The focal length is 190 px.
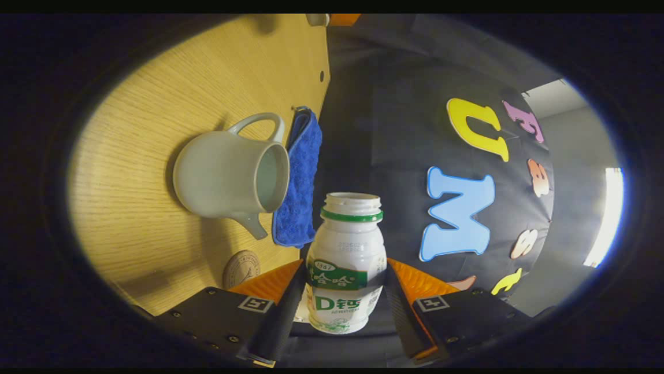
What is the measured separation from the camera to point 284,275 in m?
0.107

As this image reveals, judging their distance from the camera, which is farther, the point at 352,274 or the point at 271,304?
the point at 352,274

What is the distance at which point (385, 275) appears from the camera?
118 mm

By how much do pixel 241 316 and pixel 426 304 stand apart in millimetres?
84

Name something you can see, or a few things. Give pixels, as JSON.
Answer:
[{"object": "bright light strip", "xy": [614, 209]}]

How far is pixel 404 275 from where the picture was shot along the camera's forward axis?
103mm

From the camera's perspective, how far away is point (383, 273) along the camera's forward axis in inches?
4.55

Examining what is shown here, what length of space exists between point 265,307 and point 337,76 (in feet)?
2.664

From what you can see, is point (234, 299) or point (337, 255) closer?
point (234, 299)

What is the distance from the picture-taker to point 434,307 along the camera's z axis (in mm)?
61

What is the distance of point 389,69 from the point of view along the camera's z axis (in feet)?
2.070

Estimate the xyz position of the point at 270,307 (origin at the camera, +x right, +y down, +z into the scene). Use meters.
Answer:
(-0.027, 0.060, 0.065)

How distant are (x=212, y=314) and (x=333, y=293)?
0.077 metres

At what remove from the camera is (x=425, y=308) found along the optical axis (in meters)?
0.061

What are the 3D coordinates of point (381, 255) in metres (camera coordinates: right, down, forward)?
(0.033, 0.050, 0.114)

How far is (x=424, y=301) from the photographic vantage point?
0.221 feet

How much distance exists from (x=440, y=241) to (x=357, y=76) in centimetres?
76.0

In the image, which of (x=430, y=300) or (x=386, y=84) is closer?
(x=430, y=300)
